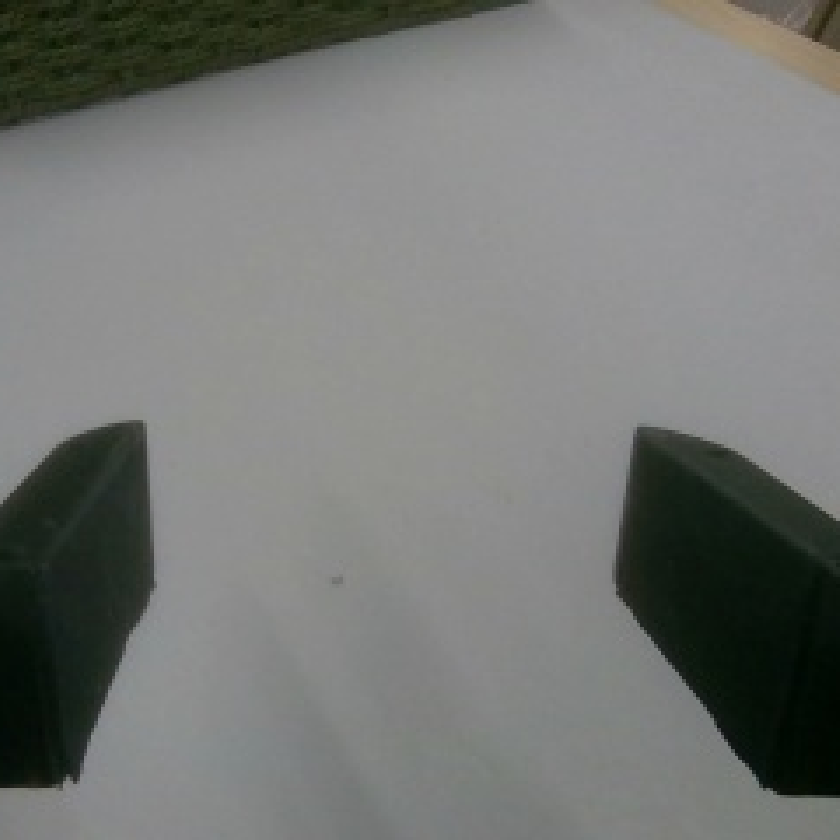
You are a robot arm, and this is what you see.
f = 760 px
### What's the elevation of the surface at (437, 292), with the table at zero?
Its height is 0.0 cm.

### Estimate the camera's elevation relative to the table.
It's 18.6 cm up.

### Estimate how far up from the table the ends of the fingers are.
The tips are 9.5 cm up.

